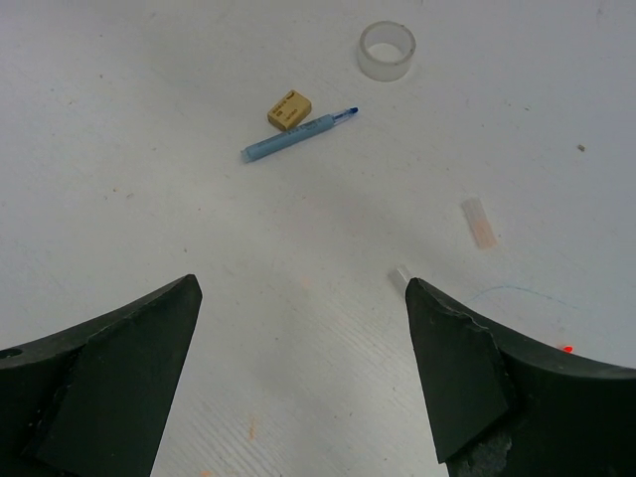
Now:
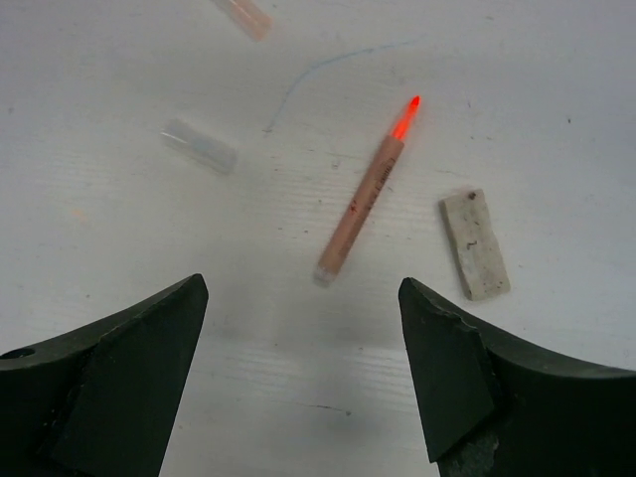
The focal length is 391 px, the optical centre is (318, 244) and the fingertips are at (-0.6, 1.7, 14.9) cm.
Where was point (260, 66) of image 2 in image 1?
[474, 265]
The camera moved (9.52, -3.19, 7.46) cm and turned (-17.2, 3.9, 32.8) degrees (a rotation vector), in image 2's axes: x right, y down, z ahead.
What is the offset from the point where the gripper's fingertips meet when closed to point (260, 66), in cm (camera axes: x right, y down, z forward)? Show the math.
Match in image 1: (474, 265)
Lens distortion: small
Without the rotation = (474, 265) rotated by (17.2, -3.9, -32.8) degrees = (406, 68)
Parallax in x = 406 - 260 = 146 px
Pixels from centre = 406 - 318 = 88 px
Depth = (focal length * move right - pixels from centre * move ahead) / parallax = (391 * 9.52 - 88 * 7.46) / 146 = (3722.32 - 656.48) / 146 = 3065.84 / 146 = 21.0 cm
Right of the camera = (x - centre x) * depth / focal length = (260 - 318) * 21.0 / 391 = -3.1 cm
Down from the camera = (y - centre y) * depth / focal length = (66 - 244) * 21.0 / 391 = -9.6 cm
From the fingertips = (right, down, depth) - fingertips = (-3.1, -9.6, 21.0) - (-0.6, 1.7, 14.9) = (-2.5, -11.3, 6.1) cm
Would closing now pinch that exact spot? no
